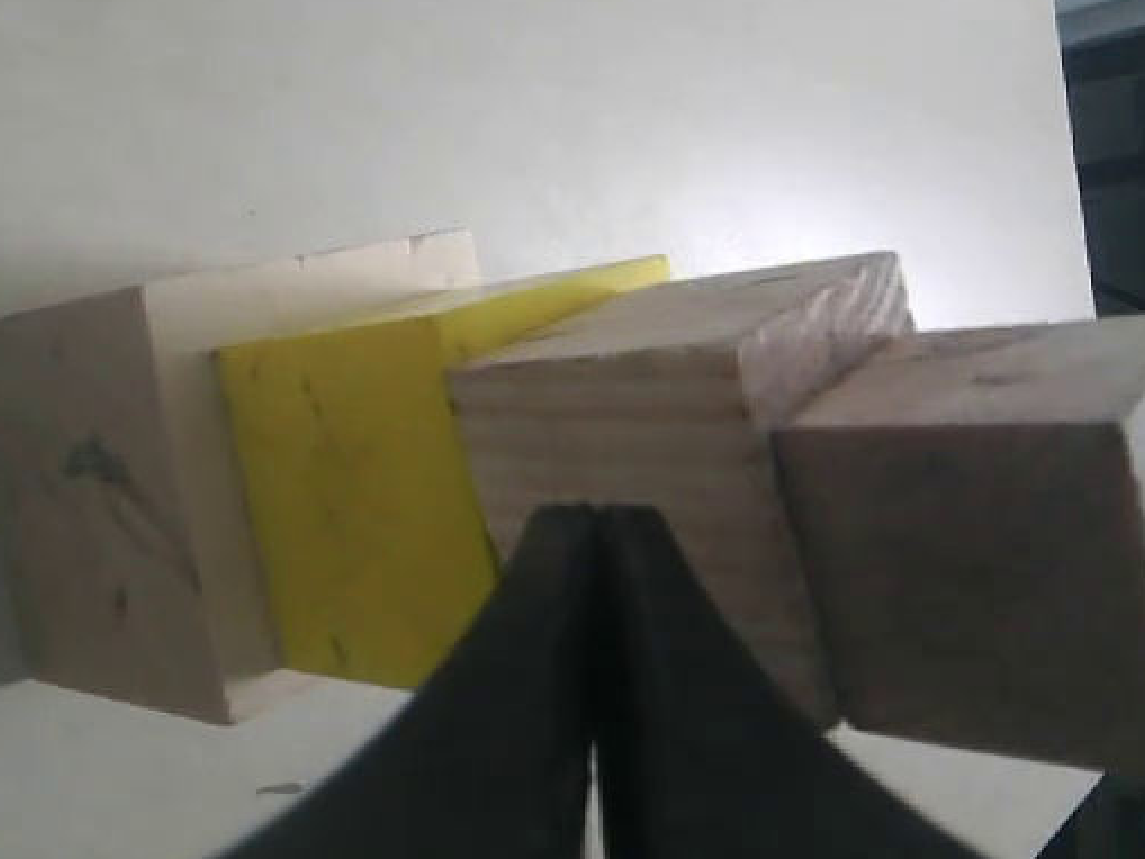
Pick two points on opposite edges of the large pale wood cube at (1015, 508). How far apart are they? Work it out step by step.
True size ≈ 5.3 cm
Opposite edges: (985, 331), (1058, 761)
Size in pixels = √((1058 - 985)² + (761 - 331)²) = 436 px
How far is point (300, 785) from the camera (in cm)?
29.1
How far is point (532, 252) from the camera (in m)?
0.385
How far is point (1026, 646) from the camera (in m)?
0.120
